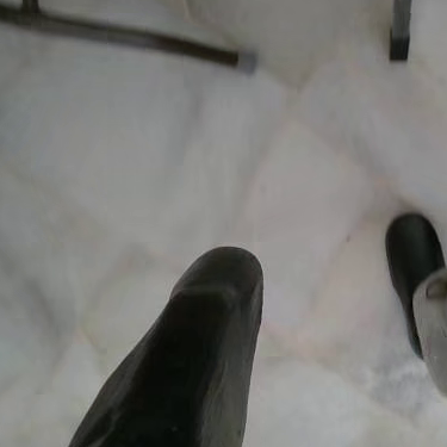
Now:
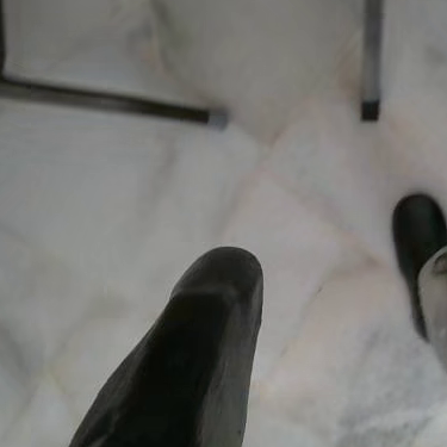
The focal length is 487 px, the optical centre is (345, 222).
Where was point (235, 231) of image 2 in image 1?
[263, 181]
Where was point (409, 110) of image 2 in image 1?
[438, 49]
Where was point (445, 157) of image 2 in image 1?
out of view
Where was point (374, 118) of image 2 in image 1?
[403, 58]
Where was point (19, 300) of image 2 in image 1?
[49, 256]
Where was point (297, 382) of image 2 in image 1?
[330, 328]
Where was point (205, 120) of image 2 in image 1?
[234, 63]
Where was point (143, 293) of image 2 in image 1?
[173, 244]
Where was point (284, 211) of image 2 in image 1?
[314, 155]
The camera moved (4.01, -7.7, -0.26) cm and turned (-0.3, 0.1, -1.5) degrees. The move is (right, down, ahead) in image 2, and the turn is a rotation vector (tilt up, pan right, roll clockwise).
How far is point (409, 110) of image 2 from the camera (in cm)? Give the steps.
In image 1: (438, 49)
Lens distortion: small
With the camera's turn undone = (438, 49) rotated by (0.3, -0.1, 1.5) degrees = (442, 49)
Disparity in y = 49 − 110 = -61 px
Pixels from centre = 49 − 222 = -173 px
Depth = (focal length × move down − pixels from centre × move ahead) / disparity = (487 × (-7.7) − (-173) × (-0.26)) / (-61) = (-3749.9 − 44.98) / (-61) = -3794.88 / (-61) = 62.2 cm
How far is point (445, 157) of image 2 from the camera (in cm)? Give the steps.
In image 1: out of view, so can't triangulate
Depth by eye ≈ 62.1 cm
